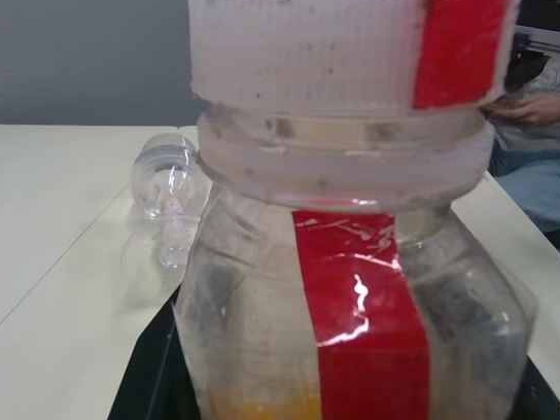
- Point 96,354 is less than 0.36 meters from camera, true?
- Yes
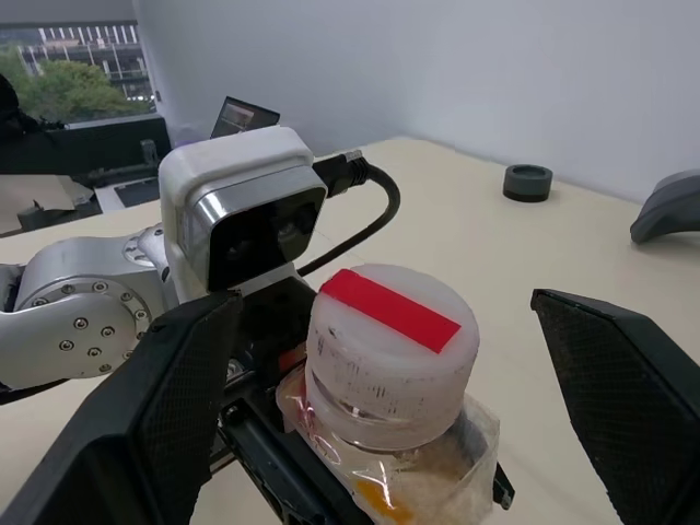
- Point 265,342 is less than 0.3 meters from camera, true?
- Yes
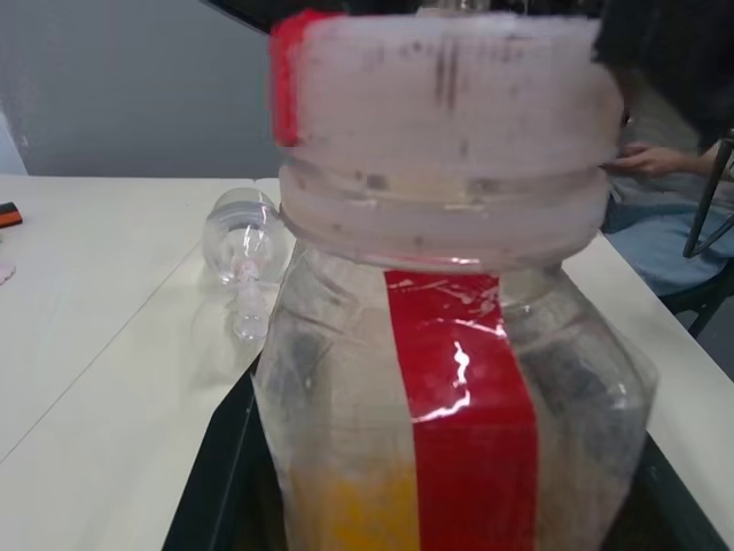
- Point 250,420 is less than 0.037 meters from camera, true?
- No
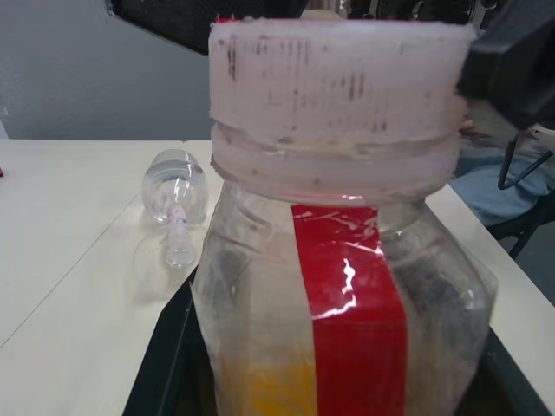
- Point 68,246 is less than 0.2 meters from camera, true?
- No
